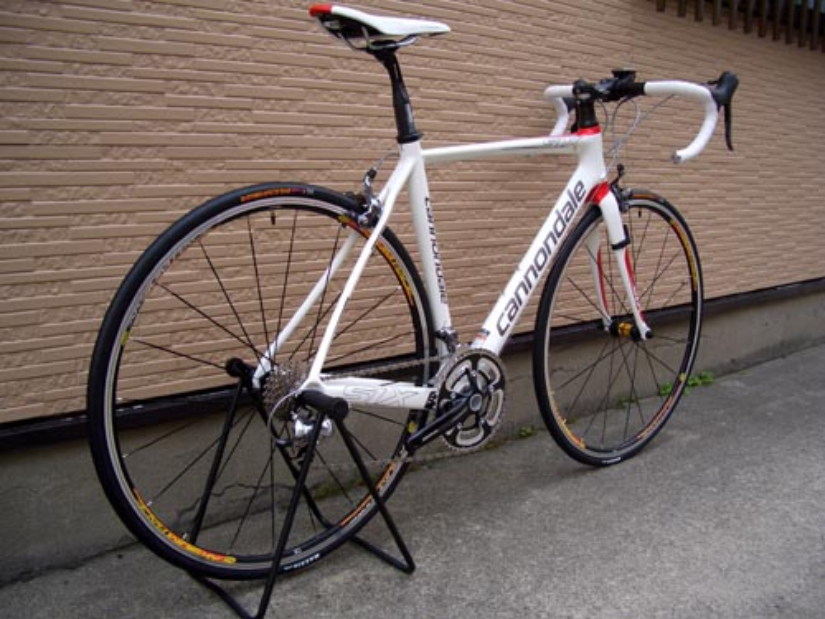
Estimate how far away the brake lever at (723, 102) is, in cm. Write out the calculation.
Edge pixels: (711, 80), (733, 150)
True size ≈ 15.8 cm
Apparent size = √((733 - 711)² + (150 - 80)²) = 73 px
Focal length ≈ 830 px
Depth = focal length × true size / apparent size = 830 × 15.8 / 73 = 179.6 cm
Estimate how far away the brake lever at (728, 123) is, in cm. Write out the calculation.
Edge pixels: (727, 102), (729, 151)
True size ≈ 10.7 cm
Apparent size = √((729 - 727)² + (151 - 102)²) = 49 px
Depth = focal length × true size / apparent size = 830 × 10.7 / 49 = 181.2 cm
